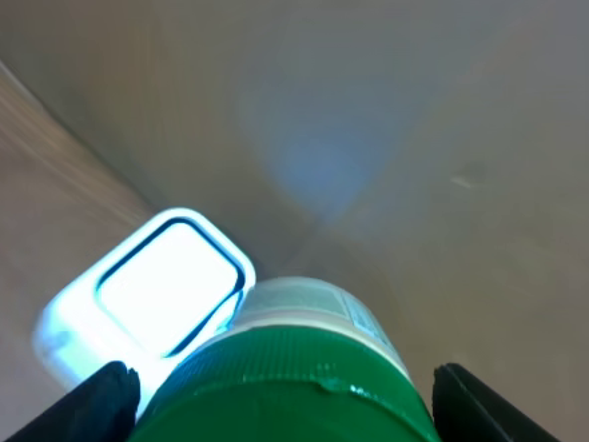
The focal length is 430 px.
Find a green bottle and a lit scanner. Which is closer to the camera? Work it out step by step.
Green bottle: at (287, 377), depth: about 6.9 cm
Lit scanner: at (146, 303), depth: about 26.8 cm
Depths: 6.9 < 26.8
Answer: green bottle
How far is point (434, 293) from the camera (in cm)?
29.3
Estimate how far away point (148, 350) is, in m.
0.26
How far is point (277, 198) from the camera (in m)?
0.33
